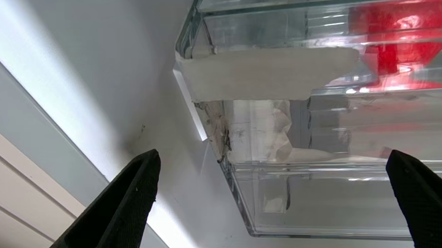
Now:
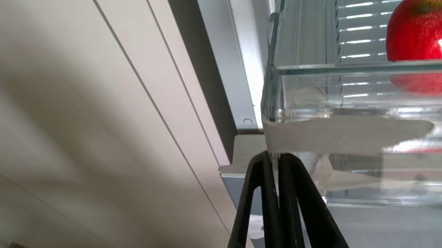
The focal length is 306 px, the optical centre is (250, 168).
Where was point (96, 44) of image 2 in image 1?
out of view
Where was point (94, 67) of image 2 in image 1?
out of view
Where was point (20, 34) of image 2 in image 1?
out of view
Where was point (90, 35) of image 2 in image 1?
out of view
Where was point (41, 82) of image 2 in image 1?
out of view
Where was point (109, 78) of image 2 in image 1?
out of view
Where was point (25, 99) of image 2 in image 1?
out of view
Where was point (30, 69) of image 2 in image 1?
out of view
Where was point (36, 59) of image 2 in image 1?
out of view
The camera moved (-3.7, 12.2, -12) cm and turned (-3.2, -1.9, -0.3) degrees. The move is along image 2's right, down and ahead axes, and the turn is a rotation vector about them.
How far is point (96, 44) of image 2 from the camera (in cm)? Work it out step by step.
Match in image 1: out of view, so can't triangulate
Depth ≈ 31.1 cm
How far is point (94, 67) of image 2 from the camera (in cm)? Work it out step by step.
Match in image 1: out of view, so can't triangulate
Depth ≈ 33.5 cm
